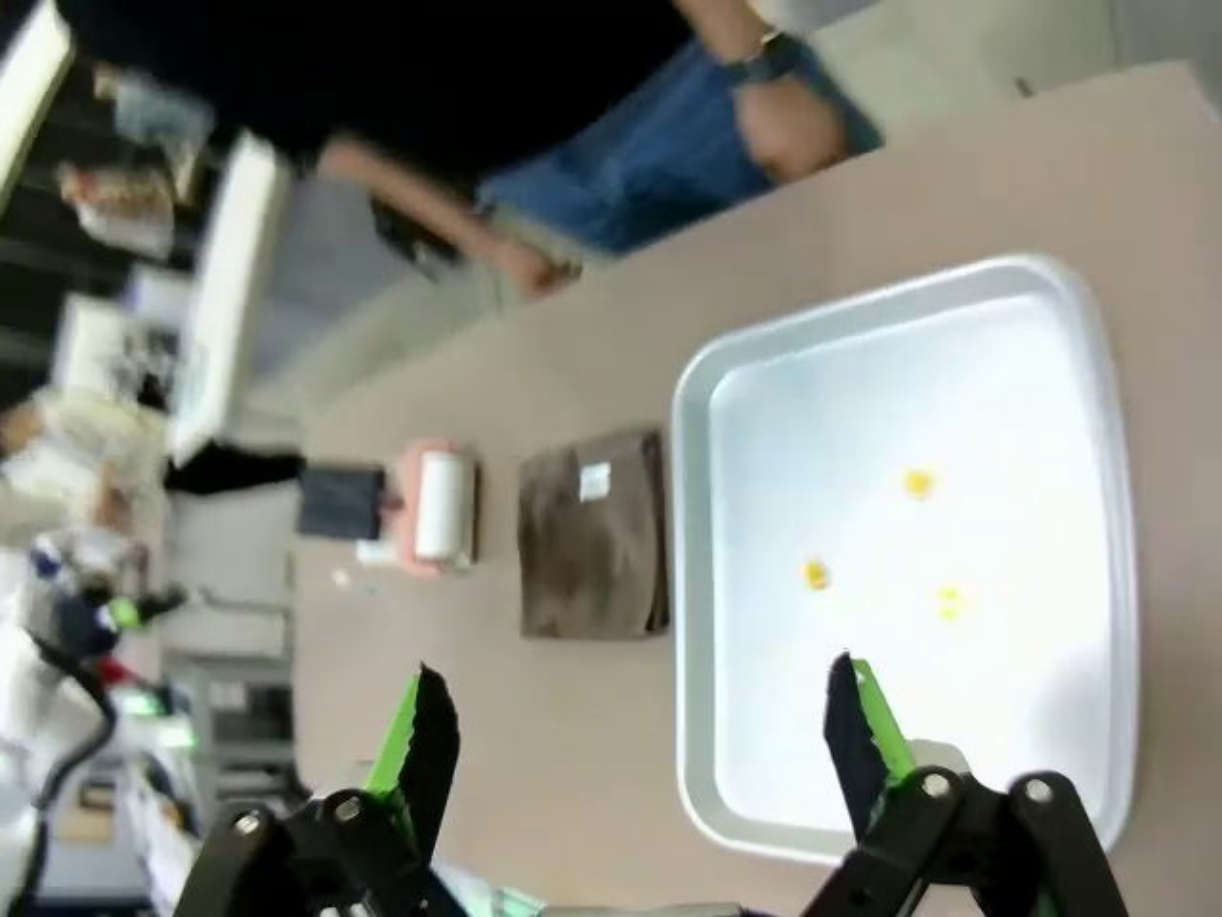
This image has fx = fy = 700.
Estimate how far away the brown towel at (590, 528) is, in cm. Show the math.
True size ≈ 16.3 cm
Endpoints: (587, 442), (596, 639)
Size in the image = √((596 - 587)² + (639 - 442)²) = 197 px
Distance = focal length × true size / size in the image = 700 × 16.3 / 197 = 57.9 cm
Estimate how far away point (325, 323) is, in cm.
321.1
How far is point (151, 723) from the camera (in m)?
1.861
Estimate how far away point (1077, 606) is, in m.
0.319
